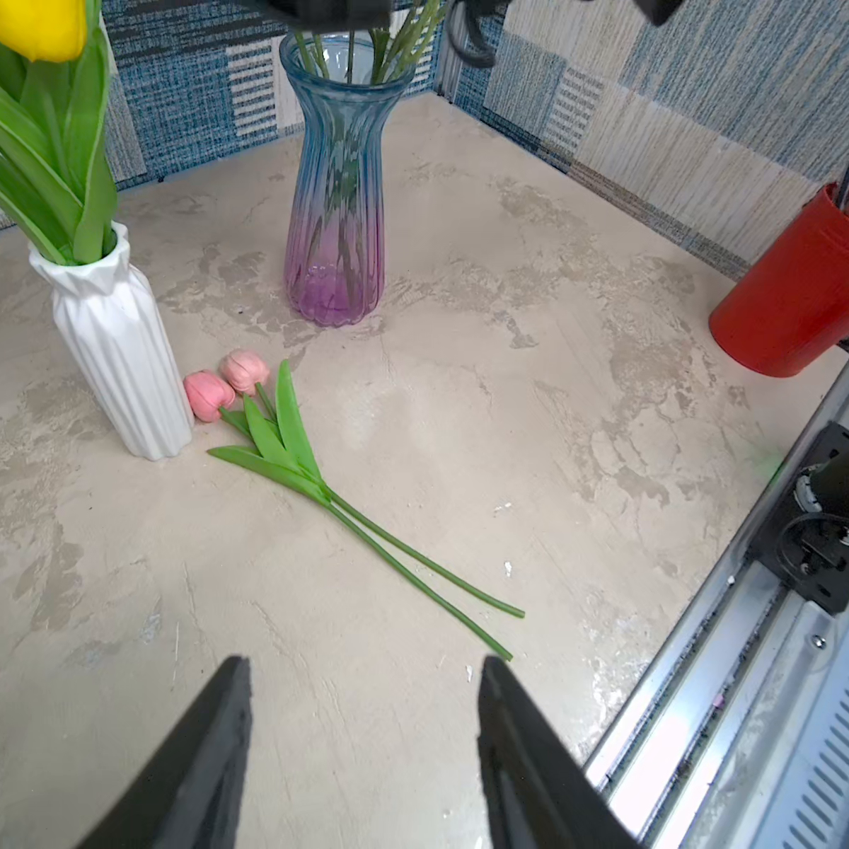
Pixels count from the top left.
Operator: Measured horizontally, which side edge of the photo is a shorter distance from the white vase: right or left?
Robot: left
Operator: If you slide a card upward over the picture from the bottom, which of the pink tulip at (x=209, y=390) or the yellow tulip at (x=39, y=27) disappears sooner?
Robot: the pink tulip
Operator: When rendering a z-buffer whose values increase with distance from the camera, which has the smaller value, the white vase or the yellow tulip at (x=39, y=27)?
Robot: the yellow tulip
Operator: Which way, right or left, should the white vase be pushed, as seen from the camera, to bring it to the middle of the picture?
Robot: right
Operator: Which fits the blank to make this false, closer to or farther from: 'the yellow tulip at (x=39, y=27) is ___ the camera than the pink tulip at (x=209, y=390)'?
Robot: farther from
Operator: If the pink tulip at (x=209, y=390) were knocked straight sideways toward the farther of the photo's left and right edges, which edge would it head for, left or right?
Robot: right
